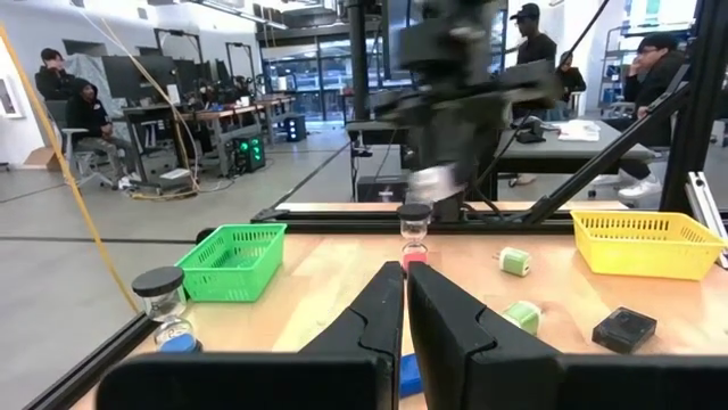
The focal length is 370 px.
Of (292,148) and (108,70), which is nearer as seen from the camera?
(108,70)

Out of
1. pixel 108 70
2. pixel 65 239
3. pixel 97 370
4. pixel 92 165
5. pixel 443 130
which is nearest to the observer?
pixel 443 130

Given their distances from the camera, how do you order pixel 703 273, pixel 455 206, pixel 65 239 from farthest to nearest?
pixel 65 239 → pixel 455 206 → pixel 703 273

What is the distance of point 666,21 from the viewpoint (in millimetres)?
3654

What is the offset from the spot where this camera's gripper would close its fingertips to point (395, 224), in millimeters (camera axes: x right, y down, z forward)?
(41, 11, 557)

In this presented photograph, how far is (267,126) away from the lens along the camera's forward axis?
15.787 feet

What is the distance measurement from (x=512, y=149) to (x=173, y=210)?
3.224 m

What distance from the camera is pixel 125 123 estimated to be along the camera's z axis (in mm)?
3597

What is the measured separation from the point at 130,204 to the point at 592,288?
13.668ft

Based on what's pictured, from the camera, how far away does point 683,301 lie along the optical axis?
43.1cm

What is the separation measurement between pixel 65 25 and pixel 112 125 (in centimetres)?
159.8

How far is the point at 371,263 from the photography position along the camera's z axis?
56.8 cm

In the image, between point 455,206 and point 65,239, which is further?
point 65,239

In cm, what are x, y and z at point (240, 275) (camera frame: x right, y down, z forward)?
(-15.9, 8.4, 46.5)

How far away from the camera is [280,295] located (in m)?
0.498

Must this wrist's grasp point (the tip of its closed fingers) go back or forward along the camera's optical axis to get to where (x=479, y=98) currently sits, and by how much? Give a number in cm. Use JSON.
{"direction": "forward", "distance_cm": 20.7}

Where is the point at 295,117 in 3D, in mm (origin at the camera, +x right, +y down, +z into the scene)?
(-915, -1156, 4711)

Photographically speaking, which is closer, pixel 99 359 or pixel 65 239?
pixel 99 359

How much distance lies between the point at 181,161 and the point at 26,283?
213.6 centimetres

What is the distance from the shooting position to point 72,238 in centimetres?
295.3

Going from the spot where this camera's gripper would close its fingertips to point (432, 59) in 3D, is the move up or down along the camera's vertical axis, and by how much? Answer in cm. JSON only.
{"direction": "up", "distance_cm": 14.4}

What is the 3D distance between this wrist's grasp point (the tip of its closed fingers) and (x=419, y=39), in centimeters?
25.7

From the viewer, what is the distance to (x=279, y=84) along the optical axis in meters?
4.629

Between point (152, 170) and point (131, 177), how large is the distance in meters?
0.272

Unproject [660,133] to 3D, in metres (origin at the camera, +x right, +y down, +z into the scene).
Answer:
(0.442, -0.112, 0.549)

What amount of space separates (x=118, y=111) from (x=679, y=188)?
448.1 cm

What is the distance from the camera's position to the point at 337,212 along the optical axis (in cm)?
74.4
